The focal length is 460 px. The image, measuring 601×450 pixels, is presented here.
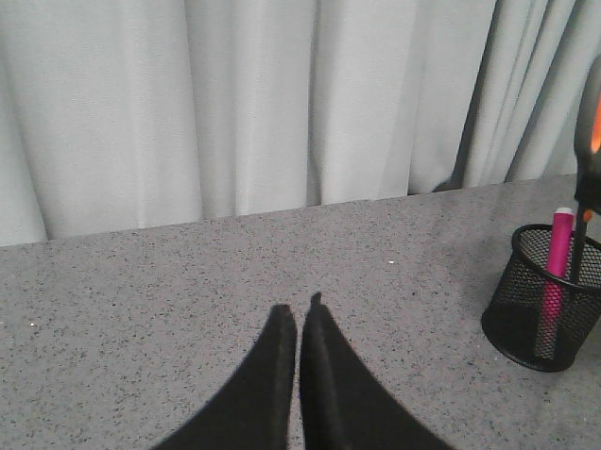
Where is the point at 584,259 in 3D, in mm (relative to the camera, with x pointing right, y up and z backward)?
(244, -30, -405)

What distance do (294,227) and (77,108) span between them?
0.834 ft

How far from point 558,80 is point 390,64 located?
0.296 metres

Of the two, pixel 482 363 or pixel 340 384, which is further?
pixel 482 363

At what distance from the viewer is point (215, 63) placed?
46.3 cm

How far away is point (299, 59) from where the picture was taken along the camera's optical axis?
482mm

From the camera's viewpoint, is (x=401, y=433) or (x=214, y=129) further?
(x=214, y=129)

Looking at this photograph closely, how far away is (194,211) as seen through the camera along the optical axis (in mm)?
524

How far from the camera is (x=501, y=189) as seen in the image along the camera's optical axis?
662 mm

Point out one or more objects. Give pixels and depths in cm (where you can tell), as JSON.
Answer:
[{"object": "pen", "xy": [558, 266], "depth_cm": 35.8}, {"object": "scissors", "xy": [592, 130]}, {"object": "bin", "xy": [544, 309], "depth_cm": 37.3}]

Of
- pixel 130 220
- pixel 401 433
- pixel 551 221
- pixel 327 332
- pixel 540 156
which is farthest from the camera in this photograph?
pixel 540 156

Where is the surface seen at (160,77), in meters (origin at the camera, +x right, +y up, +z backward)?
(-0.127, 0.133, -0.418)

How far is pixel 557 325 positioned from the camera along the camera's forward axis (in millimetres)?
375

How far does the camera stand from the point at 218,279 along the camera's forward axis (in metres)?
0.453

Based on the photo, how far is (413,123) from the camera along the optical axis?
0.567 metres

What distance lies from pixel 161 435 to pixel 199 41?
0.343 m

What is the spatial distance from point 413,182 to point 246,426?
63.9 cm

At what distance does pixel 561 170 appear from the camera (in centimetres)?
76.8
